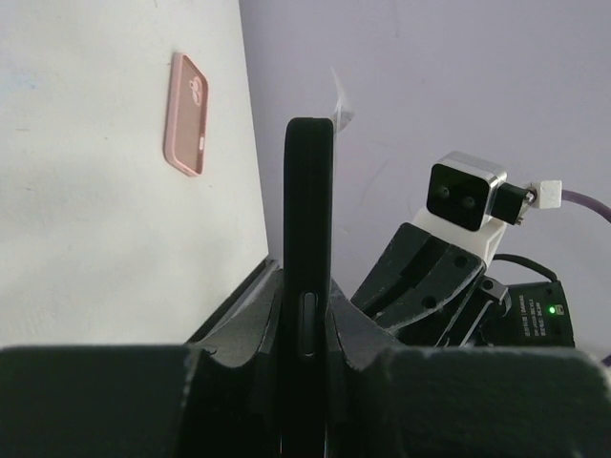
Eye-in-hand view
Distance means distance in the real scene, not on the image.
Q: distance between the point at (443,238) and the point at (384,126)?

approximately 54.0 cm

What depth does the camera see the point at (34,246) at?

approximately 28.1 cm

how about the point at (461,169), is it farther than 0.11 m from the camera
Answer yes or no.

yes

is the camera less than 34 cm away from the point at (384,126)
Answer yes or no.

no

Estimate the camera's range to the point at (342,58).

approximately 72.2 cm

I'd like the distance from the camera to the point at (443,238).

approximately 25.3 cm

